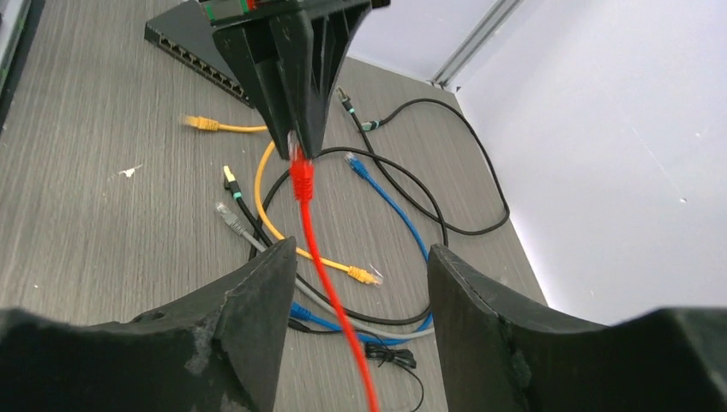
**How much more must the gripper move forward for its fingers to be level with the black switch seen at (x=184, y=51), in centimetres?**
Approximately 36.8 cm

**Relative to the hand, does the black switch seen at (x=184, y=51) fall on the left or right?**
Left

